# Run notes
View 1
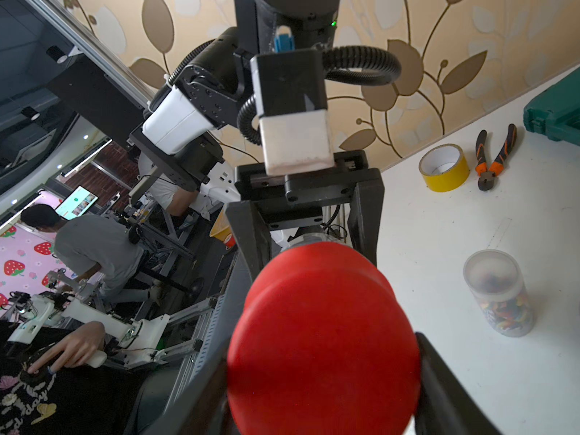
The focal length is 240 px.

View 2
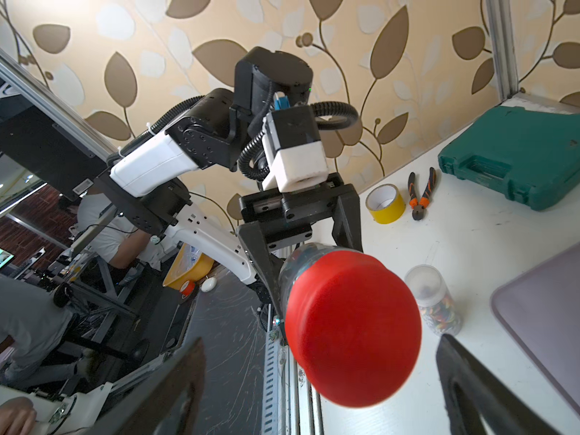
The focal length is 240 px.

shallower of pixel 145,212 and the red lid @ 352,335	red lid @ 352,335
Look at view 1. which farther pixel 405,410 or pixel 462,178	pixel 462,178
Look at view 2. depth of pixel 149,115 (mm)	704
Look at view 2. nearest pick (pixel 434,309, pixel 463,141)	pixel 434,309
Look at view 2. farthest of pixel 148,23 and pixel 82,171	pixel 82,171
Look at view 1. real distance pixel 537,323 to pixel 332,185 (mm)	345
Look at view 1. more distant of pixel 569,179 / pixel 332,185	pixel 569,179
